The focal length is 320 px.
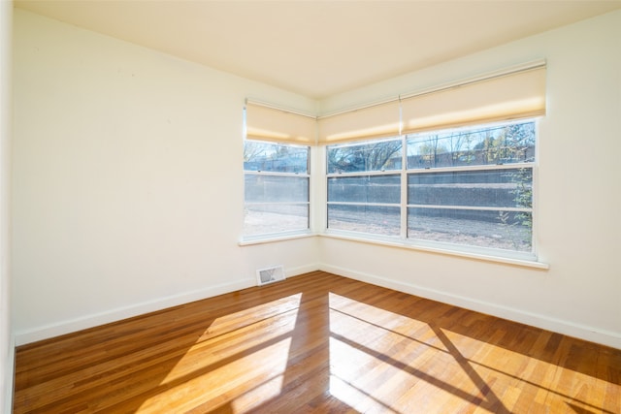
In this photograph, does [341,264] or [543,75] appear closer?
[543,75]

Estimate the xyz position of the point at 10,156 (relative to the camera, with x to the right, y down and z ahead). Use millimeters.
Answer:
(-1829, -307, 1929)

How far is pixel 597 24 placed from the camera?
2.56m

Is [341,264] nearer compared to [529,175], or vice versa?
[529,175]

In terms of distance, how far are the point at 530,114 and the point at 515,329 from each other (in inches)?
75.7

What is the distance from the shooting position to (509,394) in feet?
6.40

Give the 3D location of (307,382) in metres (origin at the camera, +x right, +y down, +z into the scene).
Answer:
(-0.02, 1.14, 2.05)

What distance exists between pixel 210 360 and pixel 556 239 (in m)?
3.05

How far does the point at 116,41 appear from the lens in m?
2.92

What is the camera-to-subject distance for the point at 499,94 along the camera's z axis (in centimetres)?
302

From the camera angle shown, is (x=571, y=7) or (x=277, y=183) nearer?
(x=571, y=7)

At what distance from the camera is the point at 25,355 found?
7.78 feet

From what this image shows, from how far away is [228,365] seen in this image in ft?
7.43

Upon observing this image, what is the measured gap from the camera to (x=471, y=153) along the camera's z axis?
332 cm

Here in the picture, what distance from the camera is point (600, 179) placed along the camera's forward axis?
2.55 meters

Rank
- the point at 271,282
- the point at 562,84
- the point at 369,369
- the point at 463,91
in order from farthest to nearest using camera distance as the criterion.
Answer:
the point at 271,282 > the point at 463,91 > the point at 562,84 > the point at 369,369

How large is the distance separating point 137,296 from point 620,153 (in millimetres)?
4361

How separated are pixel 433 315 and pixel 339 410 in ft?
5.55

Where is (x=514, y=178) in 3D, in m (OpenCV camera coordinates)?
(1.96, -0.27, 3.04)

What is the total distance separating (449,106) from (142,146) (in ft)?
10.4

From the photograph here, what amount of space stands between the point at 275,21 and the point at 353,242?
284cm

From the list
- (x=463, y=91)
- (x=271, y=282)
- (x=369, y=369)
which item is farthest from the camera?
(x=271, y=282)

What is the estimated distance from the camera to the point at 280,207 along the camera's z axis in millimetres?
4402
